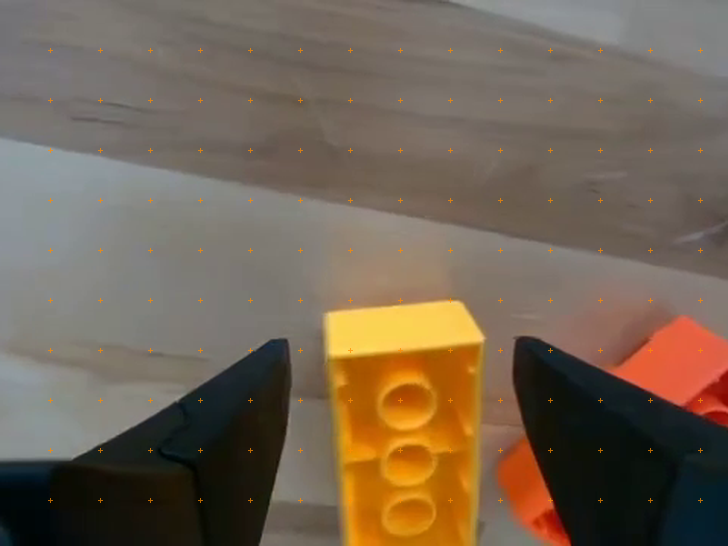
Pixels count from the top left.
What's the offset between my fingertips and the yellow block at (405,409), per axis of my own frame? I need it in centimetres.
left: 0 / down: 1 / back: 1
